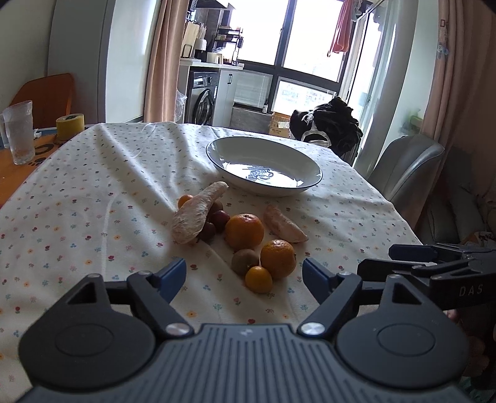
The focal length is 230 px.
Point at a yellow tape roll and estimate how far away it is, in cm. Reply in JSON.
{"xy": [71, 125], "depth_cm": 41.5}
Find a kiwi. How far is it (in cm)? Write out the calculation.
Location: (245, 259)
Edges: (233, 270), (254, 252)
Apparent size = √((254 − 233)² + (270 − 252)²) = 28 px
Physical size ≈ 2.8 cm
Distance from the camera = focal length × physical size / apparent size = 230 × 2.8 / 28 = 23.0 cm
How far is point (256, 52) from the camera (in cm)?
244.9
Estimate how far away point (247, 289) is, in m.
0.21
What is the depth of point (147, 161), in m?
0.39
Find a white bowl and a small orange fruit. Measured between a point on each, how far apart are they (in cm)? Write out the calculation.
White bowl: at (262, 167), depth ≈ 43.5 cm
Small orange fruit: at (278, 256), depth ≈ 21.7 cm
Offset in the image plane ≈ 12.3 cm
Depth offset = 43.5 − 21.7 = 21.8 cm
Total distance = √(offset in the image plane² + depth offset²) = √(12.3² + 21.8²) = 25.0 cm
